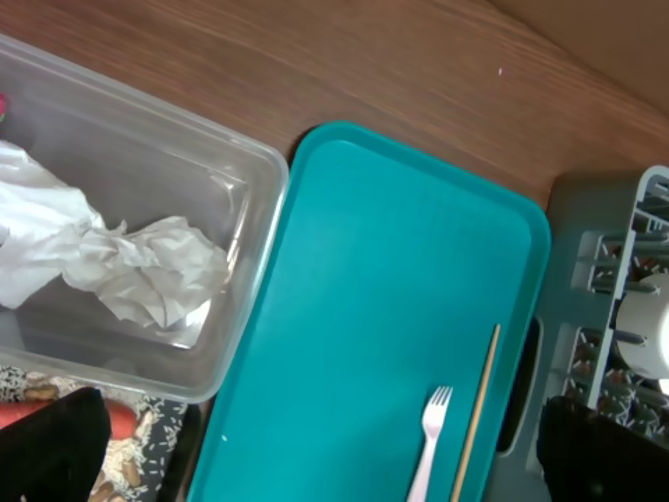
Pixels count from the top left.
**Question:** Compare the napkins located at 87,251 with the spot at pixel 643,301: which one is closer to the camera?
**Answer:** The napkins located at 87,251 is closer to the camera.

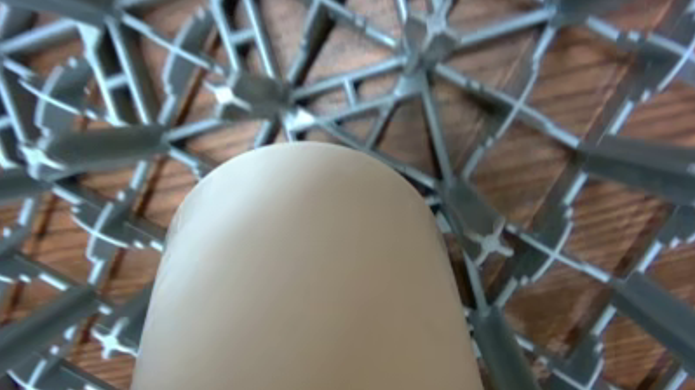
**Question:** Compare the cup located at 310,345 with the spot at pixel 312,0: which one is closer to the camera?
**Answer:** The cup located at 310,345 is closer to the camera.

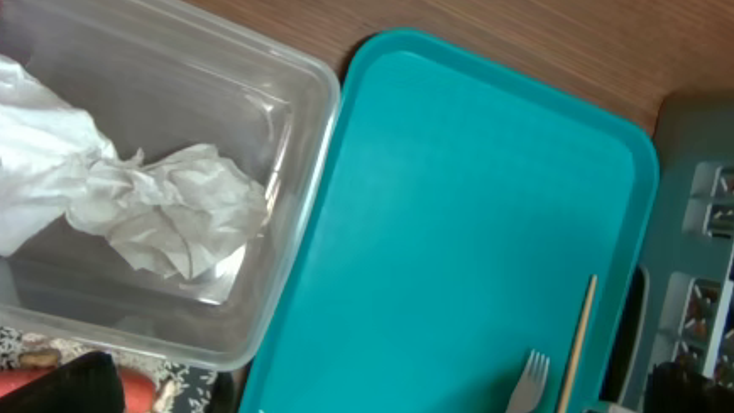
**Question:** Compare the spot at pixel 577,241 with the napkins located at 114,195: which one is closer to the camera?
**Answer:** The napkins located at 114,195 is closer to the camera.

